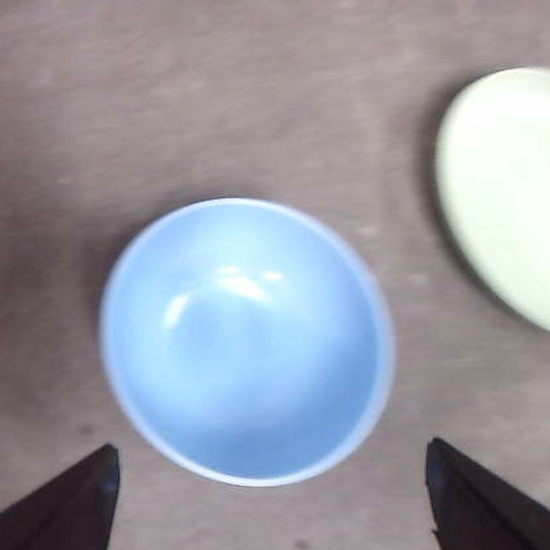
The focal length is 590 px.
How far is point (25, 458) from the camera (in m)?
0.284
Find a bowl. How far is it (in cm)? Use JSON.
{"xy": [248, 341], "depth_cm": 31.8}
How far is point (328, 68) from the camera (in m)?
0.400
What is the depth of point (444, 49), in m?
0.436
